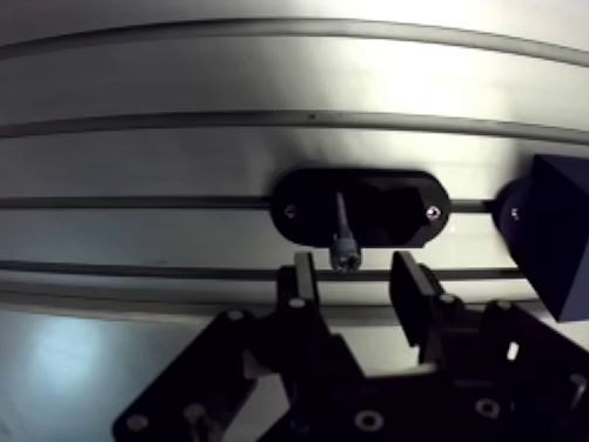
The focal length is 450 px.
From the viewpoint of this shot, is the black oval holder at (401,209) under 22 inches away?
yes

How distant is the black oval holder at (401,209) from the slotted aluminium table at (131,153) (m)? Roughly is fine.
0.16 metres

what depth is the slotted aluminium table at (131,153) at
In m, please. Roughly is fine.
0.24 metres

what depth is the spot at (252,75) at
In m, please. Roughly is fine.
0.23 metres

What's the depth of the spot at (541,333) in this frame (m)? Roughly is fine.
0.12 metres

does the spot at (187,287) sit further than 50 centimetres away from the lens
no

